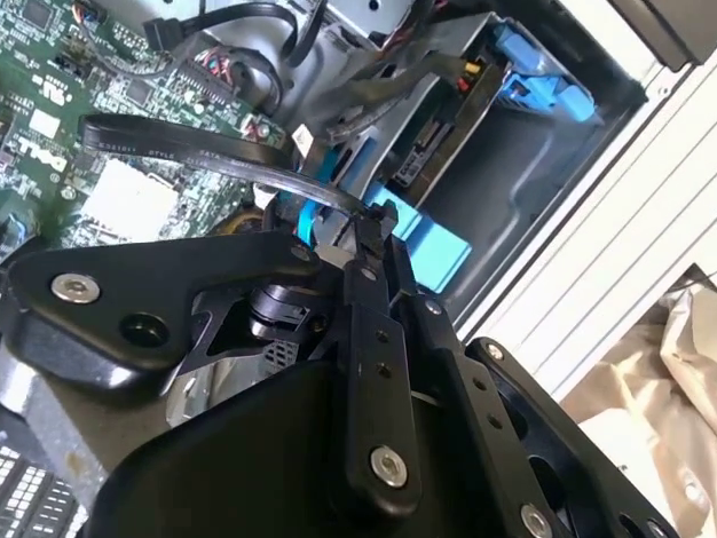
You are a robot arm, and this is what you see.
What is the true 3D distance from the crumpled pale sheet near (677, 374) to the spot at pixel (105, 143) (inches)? Somewhere around 31.1 inches.
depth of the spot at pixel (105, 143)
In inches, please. Maybe 4.9 inches.
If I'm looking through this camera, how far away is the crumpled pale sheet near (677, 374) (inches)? 26.3 inches from the camera.
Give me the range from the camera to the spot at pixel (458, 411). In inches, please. It's about 3.3 inches away.
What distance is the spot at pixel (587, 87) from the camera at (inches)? 7.0 inches or so.
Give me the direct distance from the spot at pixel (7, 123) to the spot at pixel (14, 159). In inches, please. Around 0.8 inches, point to point.
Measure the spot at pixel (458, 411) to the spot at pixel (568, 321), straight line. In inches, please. approx 15.6 inches
